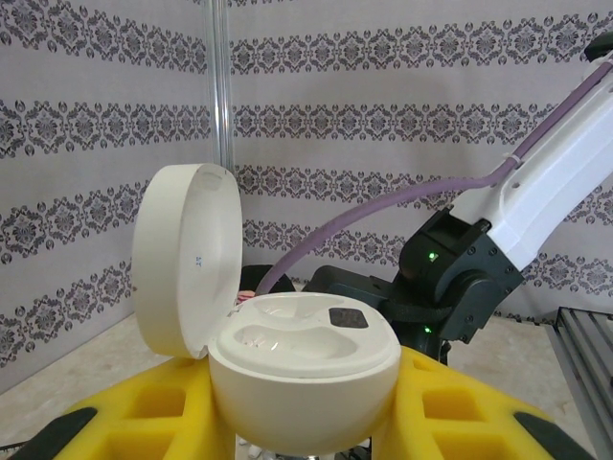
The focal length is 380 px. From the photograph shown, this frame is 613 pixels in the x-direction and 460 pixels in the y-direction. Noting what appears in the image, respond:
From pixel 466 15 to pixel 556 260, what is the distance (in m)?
0.47

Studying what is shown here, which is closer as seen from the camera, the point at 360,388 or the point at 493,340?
the point at 360,388

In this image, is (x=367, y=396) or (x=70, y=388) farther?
(x=70, y=388)

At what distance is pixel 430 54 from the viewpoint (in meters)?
0.68

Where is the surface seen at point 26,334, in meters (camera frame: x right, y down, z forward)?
(-0.383, 0.142, 0.522)

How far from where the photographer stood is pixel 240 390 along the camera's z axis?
7.3 cm

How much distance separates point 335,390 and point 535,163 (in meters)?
0.28

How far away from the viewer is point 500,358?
0.57 m

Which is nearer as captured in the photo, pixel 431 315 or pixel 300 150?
pixel 431 315

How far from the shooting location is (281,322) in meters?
0.09

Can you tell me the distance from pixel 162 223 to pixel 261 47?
821 mm

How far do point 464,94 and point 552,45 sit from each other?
147 mm

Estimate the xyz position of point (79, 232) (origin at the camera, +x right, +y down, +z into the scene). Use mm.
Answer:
(-344, -1, 585)

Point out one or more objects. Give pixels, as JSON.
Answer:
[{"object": "lid", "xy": [187, 259]}, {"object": "open case", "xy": [301, 358]}]

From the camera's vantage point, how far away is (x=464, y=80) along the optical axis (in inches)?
26.57

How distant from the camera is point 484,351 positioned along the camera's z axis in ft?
1.92

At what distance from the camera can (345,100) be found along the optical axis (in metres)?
0.76

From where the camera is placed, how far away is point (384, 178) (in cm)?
77.7
